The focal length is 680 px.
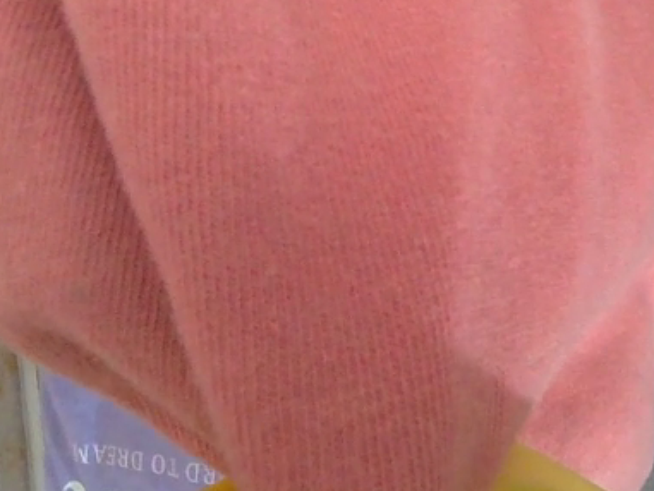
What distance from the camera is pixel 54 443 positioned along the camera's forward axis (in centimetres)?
36.1

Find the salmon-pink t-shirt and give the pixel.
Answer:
(335, 141)

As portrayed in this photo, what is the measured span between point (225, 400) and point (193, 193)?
0.019m

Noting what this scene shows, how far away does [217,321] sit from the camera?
0.197 feet

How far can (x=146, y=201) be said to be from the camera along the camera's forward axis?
0.063 meters

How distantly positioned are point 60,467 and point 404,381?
1.141 ft

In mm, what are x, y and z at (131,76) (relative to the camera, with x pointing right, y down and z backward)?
(-18, -16, -64)

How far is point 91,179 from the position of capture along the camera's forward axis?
0.068 metres

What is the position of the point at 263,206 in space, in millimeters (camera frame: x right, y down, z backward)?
(-6, -4, -62)

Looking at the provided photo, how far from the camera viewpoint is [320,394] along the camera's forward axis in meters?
0.058

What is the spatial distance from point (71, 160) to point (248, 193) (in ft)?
0.062

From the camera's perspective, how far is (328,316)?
0.198ft

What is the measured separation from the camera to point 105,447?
1.144 feet

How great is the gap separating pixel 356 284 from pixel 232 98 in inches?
0.82

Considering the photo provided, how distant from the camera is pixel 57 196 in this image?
0.068m
